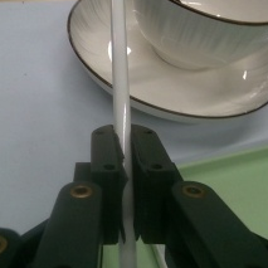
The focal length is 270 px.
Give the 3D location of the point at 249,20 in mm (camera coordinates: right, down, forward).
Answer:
(96, -95, 242)

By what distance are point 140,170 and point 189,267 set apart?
0.090 feet

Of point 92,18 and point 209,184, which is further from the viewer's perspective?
point 92,18

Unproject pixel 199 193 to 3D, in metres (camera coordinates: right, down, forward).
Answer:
(0.017, 0.015, 0.074)

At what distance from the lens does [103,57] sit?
237 mm

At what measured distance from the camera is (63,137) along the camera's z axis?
0.606 ft

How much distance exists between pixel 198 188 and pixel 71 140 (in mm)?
125

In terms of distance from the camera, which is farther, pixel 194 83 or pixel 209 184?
pixel 194 83

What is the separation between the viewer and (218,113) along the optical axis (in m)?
0.218

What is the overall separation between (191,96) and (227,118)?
0.050 m

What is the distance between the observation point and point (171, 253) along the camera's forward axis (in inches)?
2.99

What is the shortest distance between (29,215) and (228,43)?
0.549 ft

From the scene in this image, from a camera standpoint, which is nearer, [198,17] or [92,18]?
[198,17]

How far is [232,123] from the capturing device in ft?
0.754

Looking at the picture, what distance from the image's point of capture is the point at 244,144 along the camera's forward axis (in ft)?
0.729

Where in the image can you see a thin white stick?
(118,82)

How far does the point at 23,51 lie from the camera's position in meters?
0.228

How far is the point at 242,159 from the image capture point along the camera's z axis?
0.647 ft

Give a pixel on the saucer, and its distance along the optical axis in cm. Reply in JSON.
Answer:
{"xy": [181, 86], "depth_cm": 23.5}
